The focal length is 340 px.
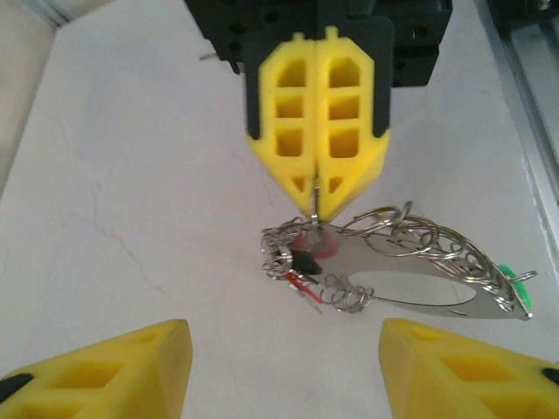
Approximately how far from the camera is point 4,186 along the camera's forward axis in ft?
1.887

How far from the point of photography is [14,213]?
52.2 centimetres

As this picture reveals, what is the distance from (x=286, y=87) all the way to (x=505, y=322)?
0.738ft

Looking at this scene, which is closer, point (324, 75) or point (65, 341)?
point (324, 75)

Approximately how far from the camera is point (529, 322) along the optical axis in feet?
0.747

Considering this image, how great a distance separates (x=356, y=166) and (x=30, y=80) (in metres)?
0.781

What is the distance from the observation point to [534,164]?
260 millimetres

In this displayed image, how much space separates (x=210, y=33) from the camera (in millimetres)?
141

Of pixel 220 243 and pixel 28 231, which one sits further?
pixel 28 231

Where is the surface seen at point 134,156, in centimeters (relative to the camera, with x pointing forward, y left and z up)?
(45.4, 19.2, 6.9)

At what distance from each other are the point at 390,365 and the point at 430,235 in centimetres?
5.7

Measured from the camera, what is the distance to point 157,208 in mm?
403

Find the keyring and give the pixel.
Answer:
[472, 275]

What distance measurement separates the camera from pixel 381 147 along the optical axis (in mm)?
116

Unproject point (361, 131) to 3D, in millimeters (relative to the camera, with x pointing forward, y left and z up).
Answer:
(116, -27, 26)

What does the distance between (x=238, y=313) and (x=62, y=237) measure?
0.966 feet

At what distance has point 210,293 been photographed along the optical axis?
13.15 inches

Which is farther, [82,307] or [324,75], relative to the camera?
[82,307]
